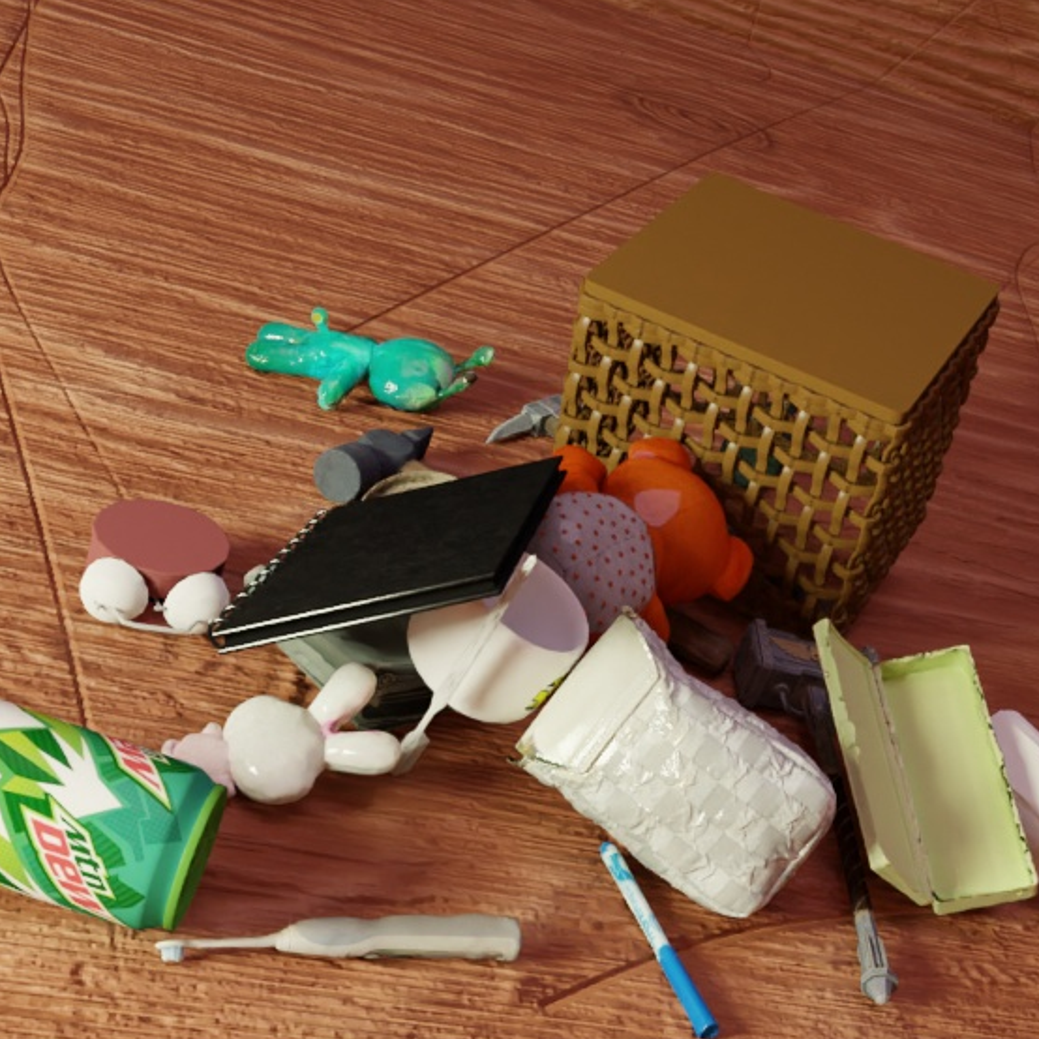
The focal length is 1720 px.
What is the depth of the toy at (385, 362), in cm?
138.3
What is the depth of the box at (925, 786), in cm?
108.4
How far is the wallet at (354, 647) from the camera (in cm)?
105.9
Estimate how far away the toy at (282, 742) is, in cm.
95.3
